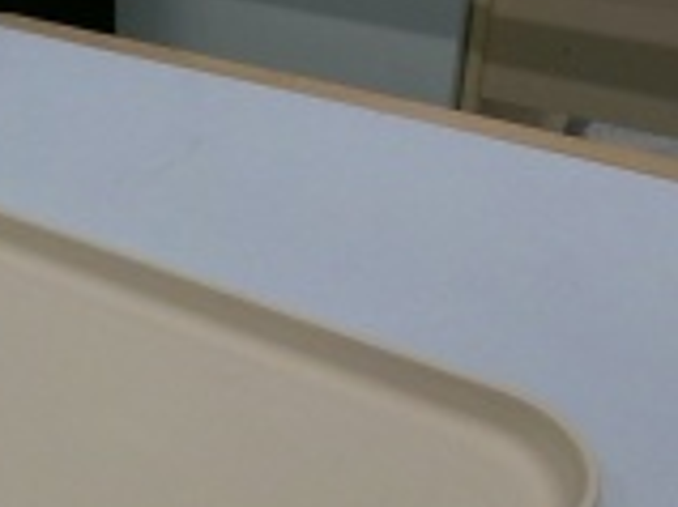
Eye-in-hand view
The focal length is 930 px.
Question: Is the separation between the surface at (671, 279) and the camera under 75 cm?
[a] Yes
[b] No
Answer: a

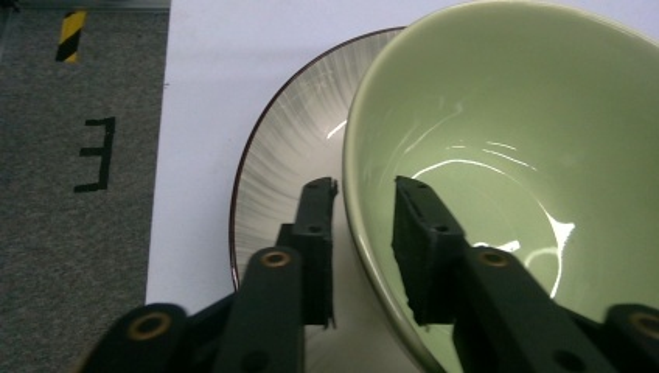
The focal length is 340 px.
Question: Is the separation between the bowl at (504, 156) and the camera under 5.3 cm?
[a] No
[b] Yes
Answer: a

